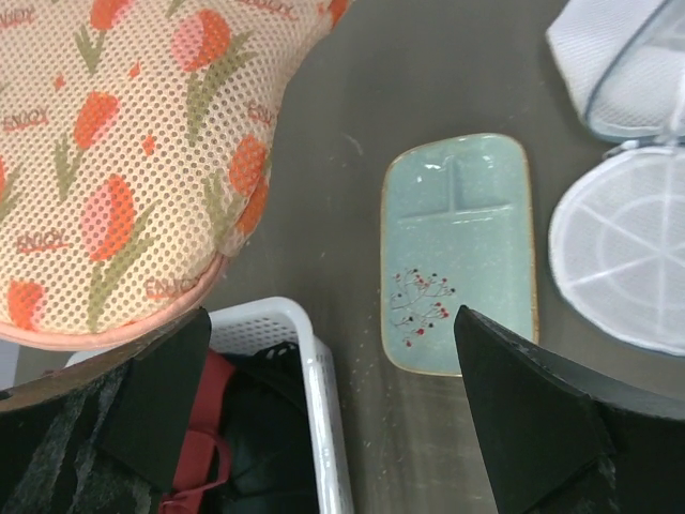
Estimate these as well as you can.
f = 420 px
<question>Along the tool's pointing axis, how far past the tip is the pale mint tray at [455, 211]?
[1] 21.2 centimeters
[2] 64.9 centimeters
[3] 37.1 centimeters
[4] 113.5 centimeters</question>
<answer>1</answer>
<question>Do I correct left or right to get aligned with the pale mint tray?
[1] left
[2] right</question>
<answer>2</answer>
